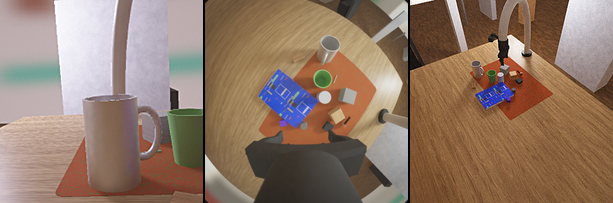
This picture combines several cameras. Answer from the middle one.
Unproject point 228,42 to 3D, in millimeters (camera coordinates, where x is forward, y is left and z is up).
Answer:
(288, 465, 353)

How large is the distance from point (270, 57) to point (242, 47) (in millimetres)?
237

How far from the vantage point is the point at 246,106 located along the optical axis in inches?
14.76

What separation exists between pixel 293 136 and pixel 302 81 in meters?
0.253

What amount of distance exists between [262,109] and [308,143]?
27.3 centimetres

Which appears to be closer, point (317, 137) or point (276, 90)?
point (276, 90)

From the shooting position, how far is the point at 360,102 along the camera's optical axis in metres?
0.374

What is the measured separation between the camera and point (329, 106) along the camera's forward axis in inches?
14.75

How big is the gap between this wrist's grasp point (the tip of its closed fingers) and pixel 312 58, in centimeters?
34.1

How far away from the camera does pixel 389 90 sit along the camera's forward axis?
1.216ft

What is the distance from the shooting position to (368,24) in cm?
109.2

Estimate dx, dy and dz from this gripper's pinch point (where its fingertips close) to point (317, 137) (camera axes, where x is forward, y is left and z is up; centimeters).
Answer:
(25.0, -5.1, -11.3)

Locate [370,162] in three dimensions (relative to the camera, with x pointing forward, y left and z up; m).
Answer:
(1.278, -1.488, -1.421)

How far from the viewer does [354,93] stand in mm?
317

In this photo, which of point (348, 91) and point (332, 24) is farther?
point (332, 24)

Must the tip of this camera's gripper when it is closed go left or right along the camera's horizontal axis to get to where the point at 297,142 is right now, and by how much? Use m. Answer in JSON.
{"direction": "left", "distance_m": 0.043}

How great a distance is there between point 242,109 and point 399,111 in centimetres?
265.8

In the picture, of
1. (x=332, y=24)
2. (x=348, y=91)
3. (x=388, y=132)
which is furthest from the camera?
(x=388, y=132)

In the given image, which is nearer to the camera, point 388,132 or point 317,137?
point 317,137

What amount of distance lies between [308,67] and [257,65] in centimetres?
25.2

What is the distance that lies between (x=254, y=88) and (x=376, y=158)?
5.432 ft

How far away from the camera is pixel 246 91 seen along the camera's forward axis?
37.0 centimetres

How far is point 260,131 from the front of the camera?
0.382m

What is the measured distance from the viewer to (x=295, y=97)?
1.153 feet

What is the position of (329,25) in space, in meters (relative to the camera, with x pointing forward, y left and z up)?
(0.349, -0.127, 0.426)

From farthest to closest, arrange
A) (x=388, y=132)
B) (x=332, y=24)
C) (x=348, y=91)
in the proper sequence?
(x=388, y=132), (x=332, y=24), (x=348, y=91)

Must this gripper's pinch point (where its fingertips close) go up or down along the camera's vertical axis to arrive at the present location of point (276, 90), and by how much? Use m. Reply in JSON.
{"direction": "up", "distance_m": 0.101}
